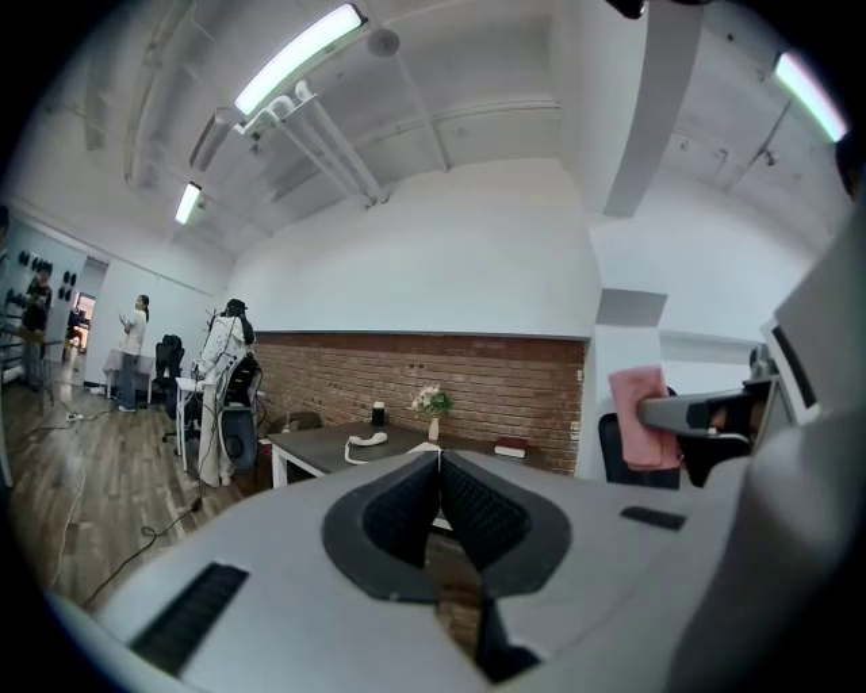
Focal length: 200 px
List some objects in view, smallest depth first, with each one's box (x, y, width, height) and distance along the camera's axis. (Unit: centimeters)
red book: [494, 437, 35, 22], 97.8 cm
flower bouquet in vase: [410, 384, 42, 57], 117.0 cm

